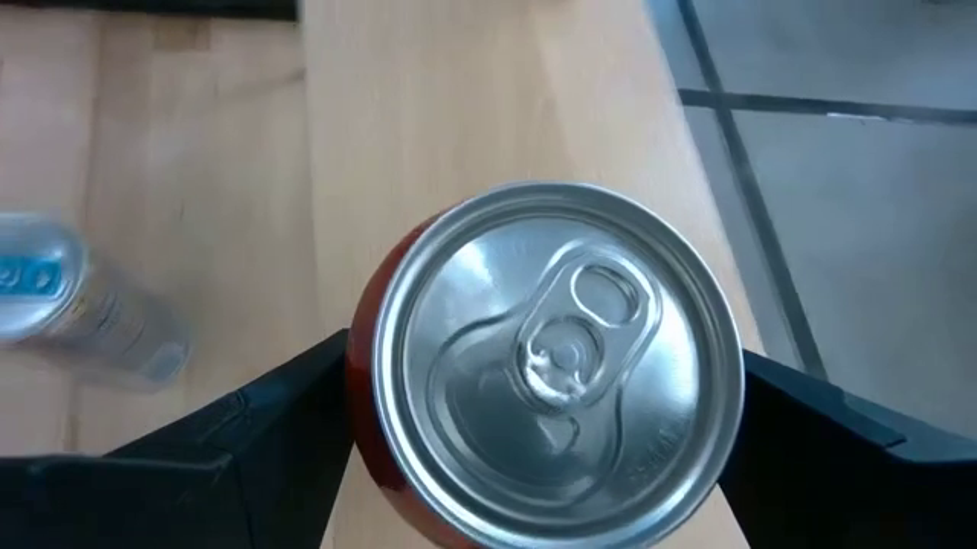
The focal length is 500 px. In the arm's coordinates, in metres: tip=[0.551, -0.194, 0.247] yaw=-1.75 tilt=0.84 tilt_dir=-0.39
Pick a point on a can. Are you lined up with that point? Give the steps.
Can: pixel (544, 357)
Where the gripper would land if lowered vertically: (534, 353)
Gap right in the image ≈ -0.006 m (measured parallel to the ground, though from here the point appears right of the landing spot)
Gap up in the image ≈ -0.009 m
Image right, in the arm's axes = (cos(yaw), sin(yaw)) = (cos(-1.75), sin(-1.75)) = (-0.178, -0.984)
Image up, in the arm's axes = (-sin(yaw), cos(yaw)) = (0.984, -0.178)
Move = gap right * image right + gap up * image up = -0.006 * (-0.178, -0.984) + (-0.009) * (0.984, -0.178) = (-0.008, 0.008) m
New position = tip + move = (0.551, -0.194) + (-0.008, 0.008) = (0.543, -0.186) m
Length of the move = sqrt((-0.008)^2 + 0.008^2) = 0.011 m
Lined up (within 0.02 m)? 0.011 < 0.02, so yes
